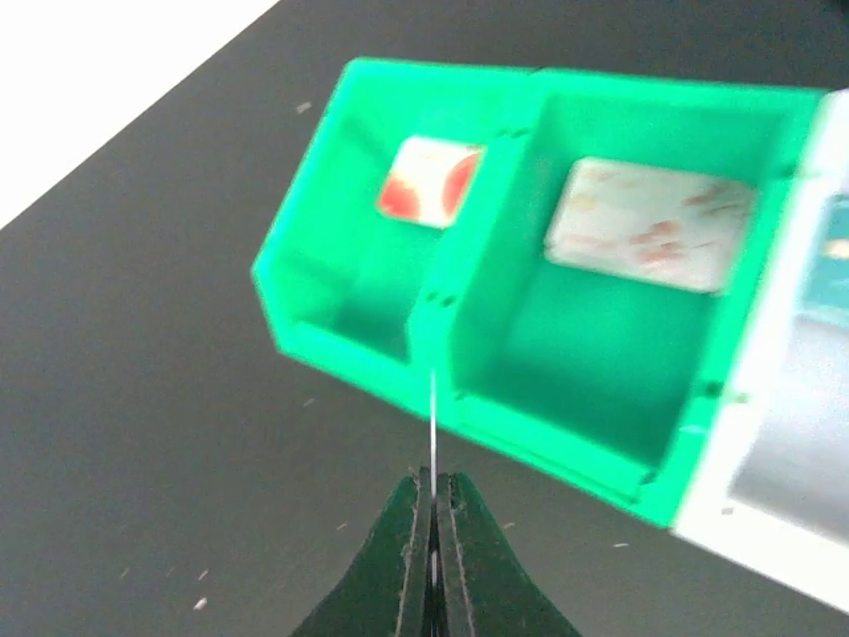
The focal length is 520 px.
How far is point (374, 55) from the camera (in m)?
0.420
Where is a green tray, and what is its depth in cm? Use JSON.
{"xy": [588, 374], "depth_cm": 27.9}
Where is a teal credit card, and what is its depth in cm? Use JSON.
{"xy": [827, 291], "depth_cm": 22.6}
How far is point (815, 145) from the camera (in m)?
0.192
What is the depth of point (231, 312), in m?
0.409
